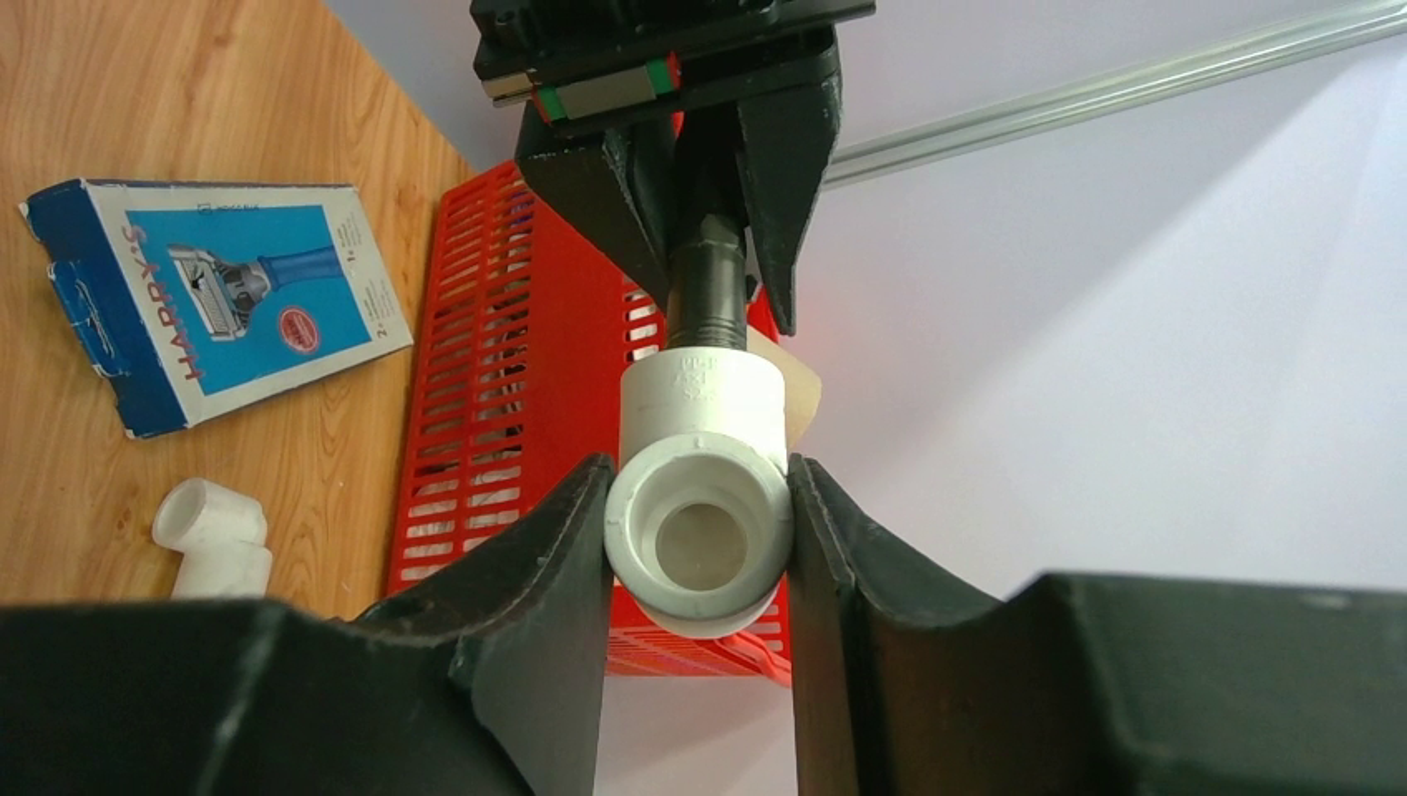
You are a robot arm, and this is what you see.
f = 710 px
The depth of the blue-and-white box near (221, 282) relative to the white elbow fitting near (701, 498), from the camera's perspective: farther.
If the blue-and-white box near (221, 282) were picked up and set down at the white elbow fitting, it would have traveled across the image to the right.
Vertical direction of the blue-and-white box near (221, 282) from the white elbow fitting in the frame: up
